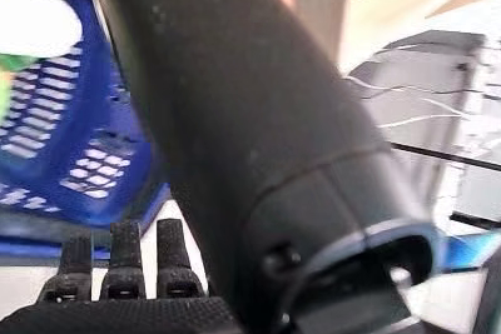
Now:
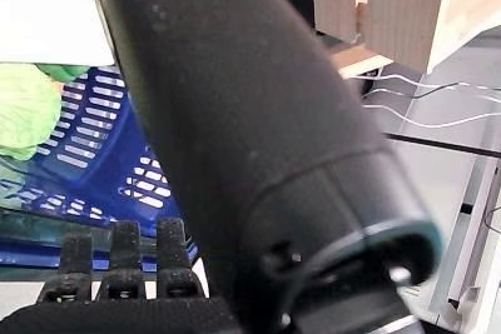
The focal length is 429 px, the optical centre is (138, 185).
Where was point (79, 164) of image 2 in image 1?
[25, 154]
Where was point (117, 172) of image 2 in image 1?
[62, 162]
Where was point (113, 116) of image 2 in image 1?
[61, 107]
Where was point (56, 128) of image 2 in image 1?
[5, 118]
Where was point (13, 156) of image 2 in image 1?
out of view
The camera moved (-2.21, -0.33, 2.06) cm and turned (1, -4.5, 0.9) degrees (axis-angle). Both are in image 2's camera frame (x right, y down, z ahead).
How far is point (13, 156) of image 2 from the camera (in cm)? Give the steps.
In image 1: out of view, so can't triangulate
Depth by eye ≈ 44.2 cm
